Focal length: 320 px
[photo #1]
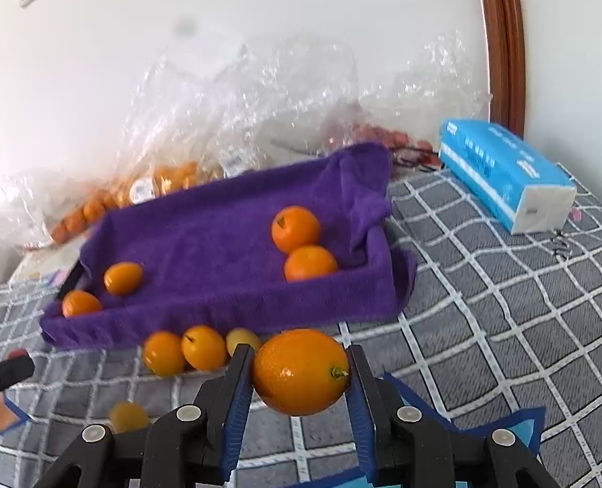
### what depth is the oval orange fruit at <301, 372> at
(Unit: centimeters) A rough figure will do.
About 9 centimeters.

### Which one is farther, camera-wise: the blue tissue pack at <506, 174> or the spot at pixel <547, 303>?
The blue tissue pack at <506, 174>.

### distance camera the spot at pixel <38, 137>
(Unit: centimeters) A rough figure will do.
About 45 centimeters.

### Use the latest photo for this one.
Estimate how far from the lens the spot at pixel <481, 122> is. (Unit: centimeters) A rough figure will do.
About 31 centimeters.

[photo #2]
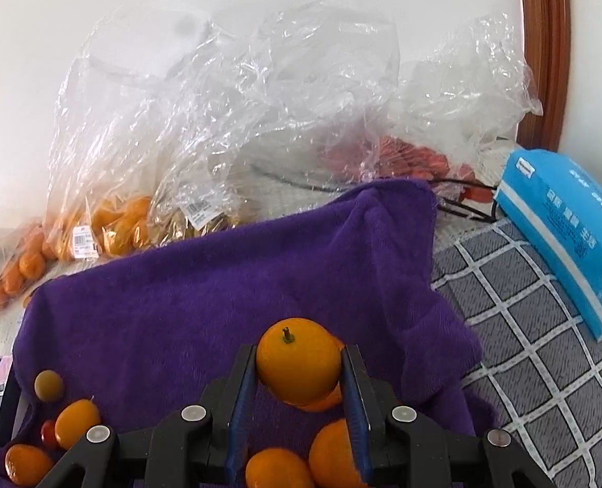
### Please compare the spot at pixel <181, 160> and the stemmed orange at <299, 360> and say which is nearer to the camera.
The stemmed orange at <299, 360>.

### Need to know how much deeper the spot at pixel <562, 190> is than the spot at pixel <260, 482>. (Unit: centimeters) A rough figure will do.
About 6 centimeters.

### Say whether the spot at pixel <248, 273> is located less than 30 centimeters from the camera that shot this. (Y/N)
Y.

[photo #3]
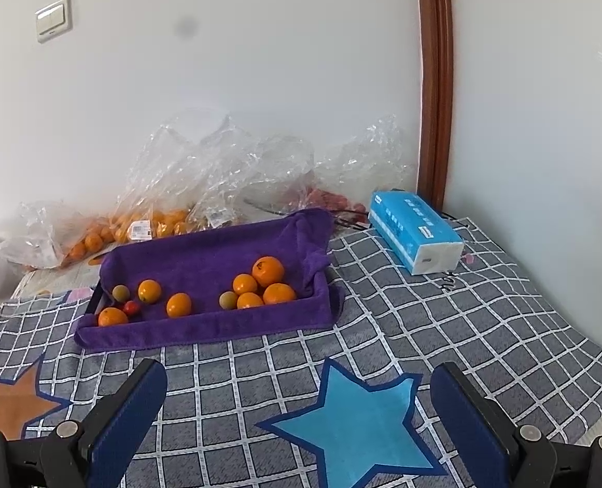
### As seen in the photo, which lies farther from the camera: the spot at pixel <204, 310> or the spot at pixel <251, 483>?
The spot at pixel <204, 310>.

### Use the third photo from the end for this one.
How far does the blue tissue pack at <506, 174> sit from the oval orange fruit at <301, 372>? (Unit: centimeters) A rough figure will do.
About 26 centimeters.

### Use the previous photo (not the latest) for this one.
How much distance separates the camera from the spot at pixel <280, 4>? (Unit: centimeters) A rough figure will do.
About 28 centimeters.

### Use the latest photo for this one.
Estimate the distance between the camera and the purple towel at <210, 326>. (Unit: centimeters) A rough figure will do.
About 35 centimeters.

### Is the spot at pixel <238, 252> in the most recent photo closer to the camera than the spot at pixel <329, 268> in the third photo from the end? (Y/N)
N.

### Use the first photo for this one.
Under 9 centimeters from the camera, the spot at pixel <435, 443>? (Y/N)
Y.

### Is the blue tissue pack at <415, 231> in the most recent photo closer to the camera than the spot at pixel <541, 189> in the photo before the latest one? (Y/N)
N.

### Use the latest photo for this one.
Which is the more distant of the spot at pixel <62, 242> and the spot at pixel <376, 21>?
The spot at pixel <376, 21>.

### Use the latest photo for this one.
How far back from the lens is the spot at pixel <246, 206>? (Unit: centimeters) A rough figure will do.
About 55 centimeters.

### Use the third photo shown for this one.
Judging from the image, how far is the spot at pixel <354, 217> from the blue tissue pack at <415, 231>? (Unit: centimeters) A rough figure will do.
About 17 centimeters.

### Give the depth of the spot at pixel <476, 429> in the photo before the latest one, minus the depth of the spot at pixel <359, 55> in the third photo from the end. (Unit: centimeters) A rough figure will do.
-33 centimeters.

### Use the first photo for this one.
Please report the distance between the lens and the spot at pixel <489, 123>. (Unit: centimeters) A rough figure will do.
About 31 centimeters.

